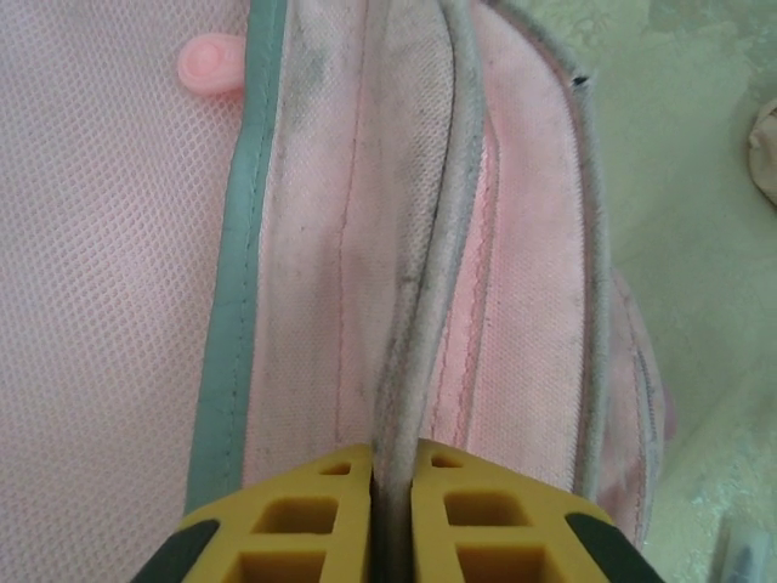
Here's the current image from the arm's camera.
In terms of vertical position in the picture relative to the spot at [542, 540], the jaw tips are further up.
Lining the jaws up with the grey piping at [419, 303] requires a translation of 1 centimetre right and 4 centimetres up.
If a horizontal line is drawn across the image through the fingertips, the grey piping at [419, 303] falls above it.
